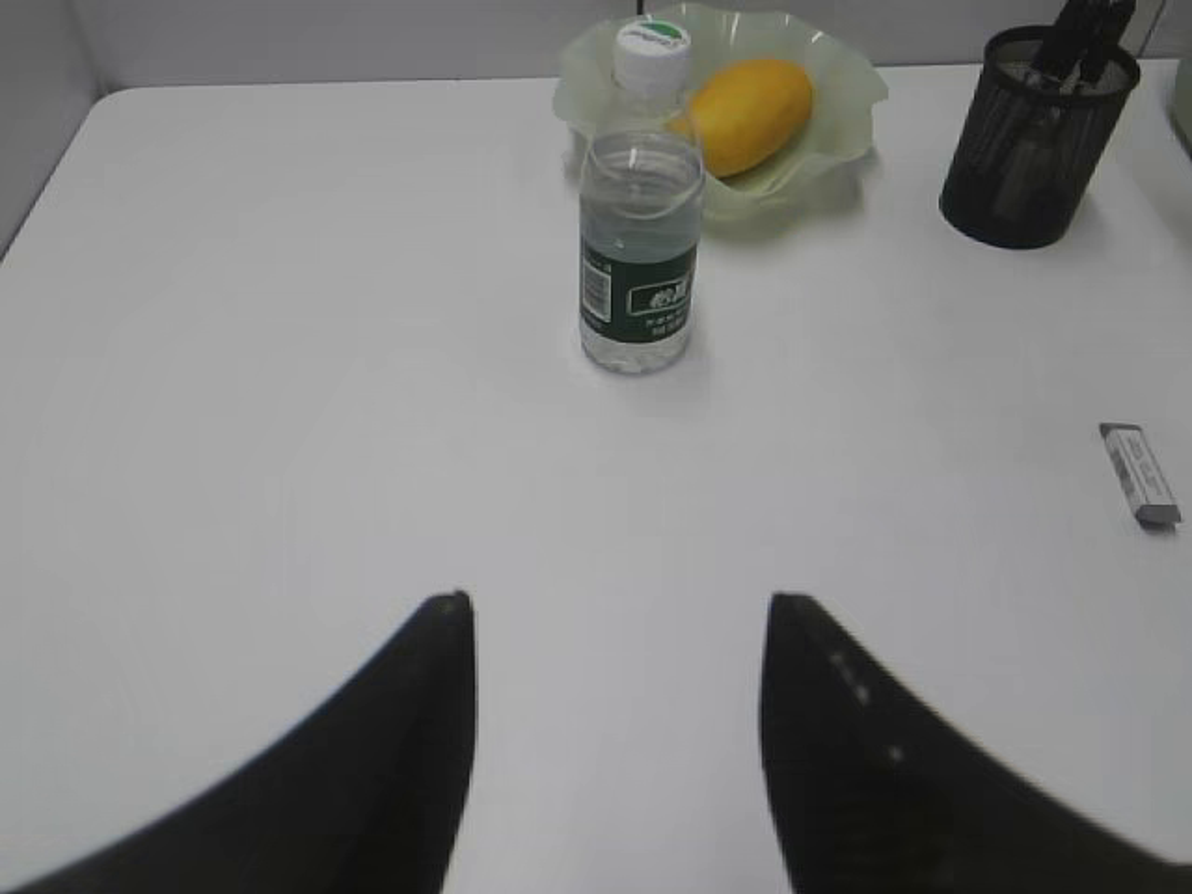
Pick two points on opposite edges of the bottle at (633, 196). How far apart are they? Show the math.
Real size ≈ 5.5 cm
Edges: (580, 196), (701, 196)
Apparent size = 701 - 580 = 121 px
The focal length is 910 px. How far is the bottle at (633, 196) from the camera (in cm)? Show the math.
Depth = focal length × real size / apparent size = 910 × 5.5 / 121 = 41.4 cm
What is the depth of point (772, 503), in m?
0.428
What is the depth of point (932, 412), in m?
0.467
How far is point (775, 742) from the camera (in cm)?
11.0
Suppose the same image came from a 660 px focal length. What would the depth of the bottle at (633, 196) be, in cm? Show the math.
Depth = focal length × real size / apparent size = 660 × 5.5 / 121 = 30.0 cm
